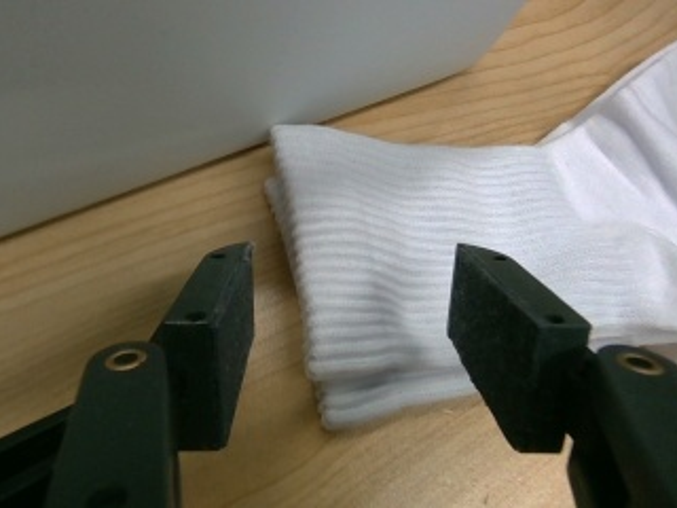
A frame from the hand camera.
> Can you measure the cuff at <411, 223> to the spot at <665, 22>? (Unit: millimetres) Roughly is fine. Tell me briefly.
Straight line: 238 mm.
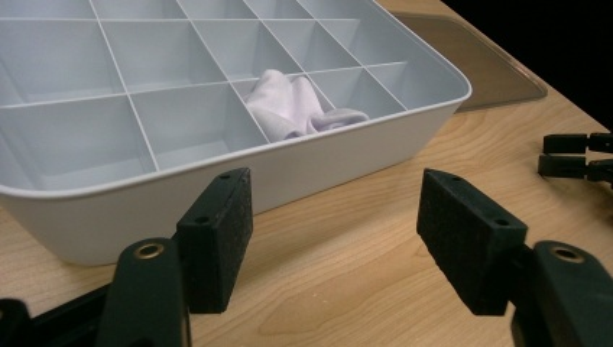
> Can you measure the tray at <347, 155> to the cloth at <292, 104>? (Unit: millimetres) Roughly is fine. Tell me briefly.
Straight line: 53 mm.
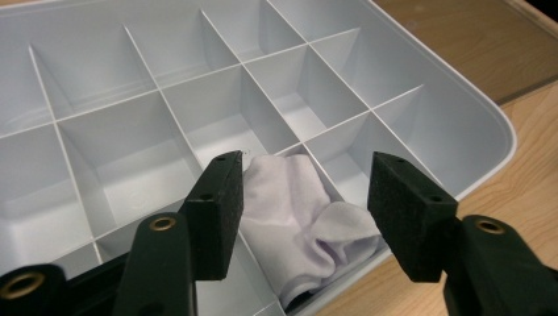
> Can you measure the white sock at <300, 217> to the spot at <263, 210>? (Unit: millimetres) Roughly is fine. Tell me briefly.
Straight line: 22 mm.
